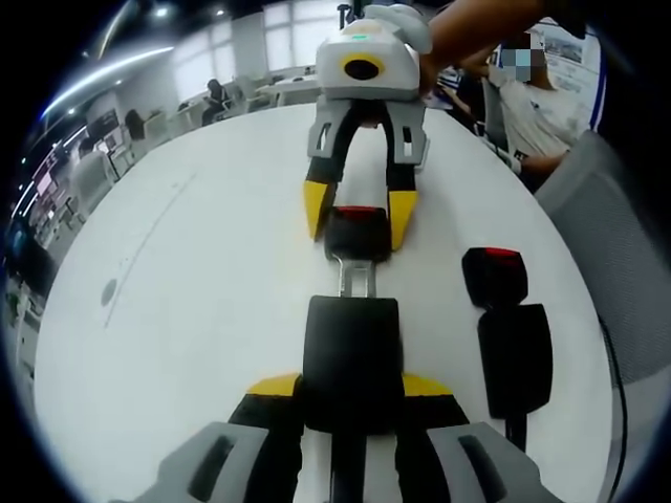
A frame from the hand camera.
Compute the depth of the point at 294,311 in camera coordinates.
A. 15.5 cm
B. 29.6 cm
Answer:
A.
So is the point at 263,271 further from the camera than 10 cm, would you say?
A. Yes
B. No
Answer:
A.
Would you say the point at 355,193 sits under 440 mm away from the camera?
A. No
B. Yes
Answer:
B.
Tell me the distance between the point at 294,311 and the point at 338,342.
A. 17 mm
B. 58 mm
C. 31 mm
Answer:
B.
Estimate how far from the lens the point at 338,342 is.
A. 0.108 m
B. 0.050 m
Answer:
A.
